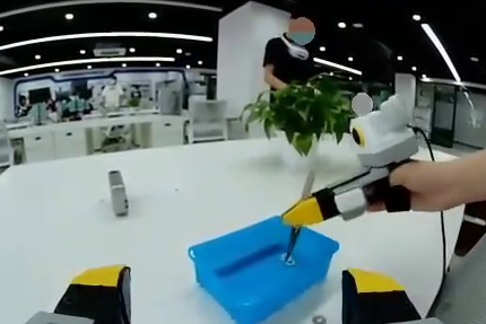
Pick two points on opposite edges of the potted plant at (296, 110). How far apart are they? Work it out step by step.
Real span ≈ 23.5 cm
Opposite edges: (289, 85), (309, 154)
Apparent span = √((309 − 289)² + (154 − 85)²) = 72 px
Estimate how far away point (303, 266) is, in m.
0.31
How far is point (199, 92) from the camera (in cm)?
537.8
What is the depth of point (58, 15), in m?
2.65
